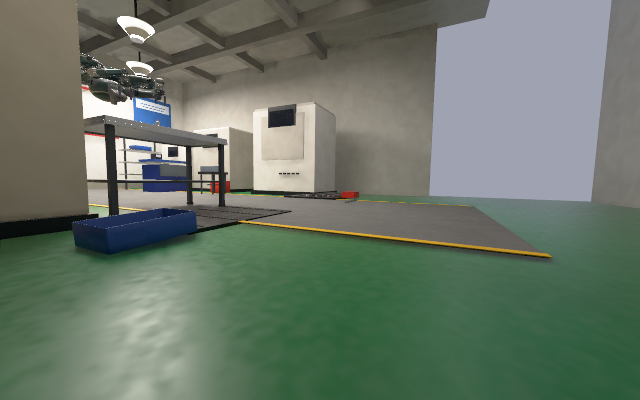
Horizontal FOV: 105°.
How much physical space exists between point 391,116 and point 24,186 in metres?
6.59

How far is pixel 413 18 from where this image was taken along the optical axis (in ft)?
18.98

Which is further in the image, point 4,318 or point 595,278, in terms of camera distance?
point 595,278

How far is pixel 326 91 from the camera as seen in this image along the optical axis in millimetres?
7273

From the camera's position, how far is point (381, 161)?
22.025ft

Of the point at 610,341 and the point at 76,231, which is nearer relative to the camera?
the point at 610,341

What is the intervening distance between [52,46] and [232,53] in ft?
20.06

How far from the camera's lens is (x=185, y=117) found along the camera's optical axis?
9979 millimetres

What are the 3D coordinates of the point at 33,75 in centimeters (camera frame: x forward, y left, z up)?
(152.9, 178.1, 77.4)

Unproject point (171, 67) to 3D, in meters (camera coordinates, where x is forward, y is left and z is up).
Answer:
(7.756, 4.682, 4.178)

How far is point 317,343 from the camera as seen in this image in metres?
0.55

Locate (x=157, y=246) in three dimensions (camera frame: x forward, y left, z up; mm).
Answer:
(1321, 873, -250)

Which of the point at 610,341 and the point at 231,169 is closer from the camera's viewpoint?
the point at 610,341

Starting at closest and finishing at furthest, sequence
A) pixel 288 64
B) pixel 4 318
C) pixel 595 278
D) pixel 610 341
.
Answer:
pixel 610 341 < pixel 4 318 < pixel 595 278 < pixel 288 64

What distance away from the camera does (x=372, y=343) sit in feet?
1.83

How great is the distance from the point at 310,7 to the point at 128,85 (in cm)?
477.7

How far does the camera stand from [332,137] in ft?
20.90

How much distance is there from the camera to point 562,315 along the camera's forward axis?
68.8 cm

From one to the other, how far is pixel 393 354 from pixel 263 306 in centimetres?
37.2

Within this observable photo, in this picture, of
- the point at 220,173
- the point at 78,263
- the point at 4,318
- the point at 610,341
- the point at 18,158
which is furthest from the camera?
the point at 220,173

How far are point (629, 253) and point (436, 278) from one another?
50.40 inches

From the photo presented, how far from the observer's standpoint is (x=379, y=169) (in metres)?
6.75

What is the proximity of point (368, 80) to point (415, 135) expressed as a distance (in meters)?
2.01
